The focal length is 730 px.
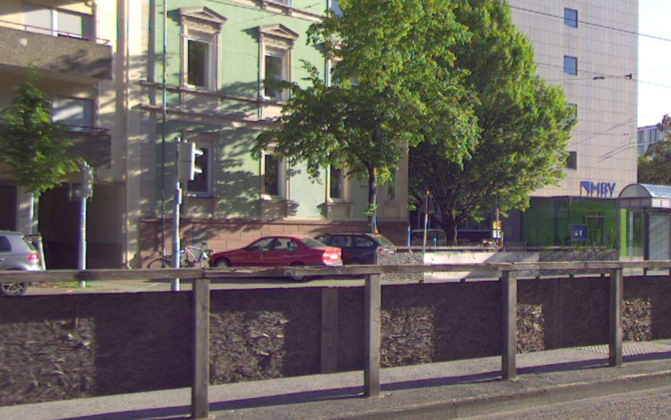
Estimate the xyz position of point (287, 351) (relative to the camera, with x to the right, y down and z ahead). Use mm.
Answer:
(-363, 1067, 5815)

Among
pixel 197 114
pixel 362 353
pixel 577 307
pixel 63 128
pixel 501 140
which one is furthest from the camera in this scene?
pixel 501 140

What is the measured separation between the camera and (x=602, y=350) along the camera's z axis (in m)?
7.52

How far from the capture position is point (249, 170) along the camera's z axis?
29.8 m

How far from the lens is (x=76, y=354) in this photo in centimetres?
510

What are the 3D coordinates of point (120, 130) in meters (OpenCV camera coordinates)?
(-7.39, -2.64, 26.53)

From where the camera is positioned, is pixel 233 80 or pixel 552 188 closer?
pixel 233 80

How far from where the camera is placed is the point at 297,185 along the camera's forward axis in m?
31.2

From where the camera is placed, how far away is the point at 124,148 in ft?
87.3

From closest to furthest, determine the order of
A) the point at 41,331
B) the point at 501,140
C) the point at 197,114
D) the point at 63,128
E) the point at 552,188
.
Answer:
the point at 41,331 < the point at 63,128 < the point at 197,114 < the point at 501,140 < the point at 552,188

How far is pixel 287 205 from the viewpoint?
30831 millimetres

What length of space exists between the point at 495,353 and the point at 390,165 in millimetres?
27589

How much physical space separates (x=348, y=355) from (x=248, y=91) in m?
24.7

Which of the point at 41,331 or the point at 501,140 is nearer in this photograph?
the point at 41,331

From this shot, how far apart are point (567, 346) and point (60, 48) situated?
66.6 feet

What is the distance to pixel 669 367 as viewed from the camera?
275 inches

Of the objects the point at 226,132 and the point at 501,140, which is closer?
the point at 226,132

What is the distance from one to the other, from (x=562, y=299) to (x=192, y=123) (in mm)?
22892

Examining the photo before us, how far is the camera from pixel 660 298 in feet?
25.3

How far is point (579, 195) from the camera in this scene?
4640 centimetres

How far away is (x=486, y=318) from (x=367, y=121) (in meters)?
20.2

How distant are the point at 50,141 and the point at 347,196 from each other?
48.2ft

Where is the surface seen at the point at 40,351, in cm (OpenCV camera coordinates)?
(-191, 90, 501)
